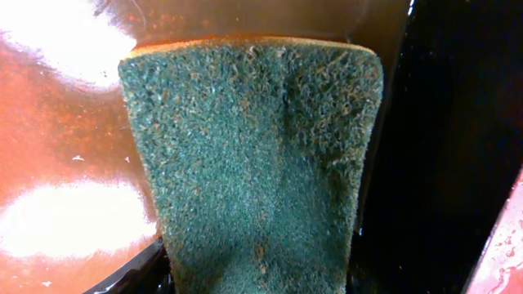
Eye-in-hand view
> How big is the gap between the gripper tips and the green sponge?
1.5 inches.
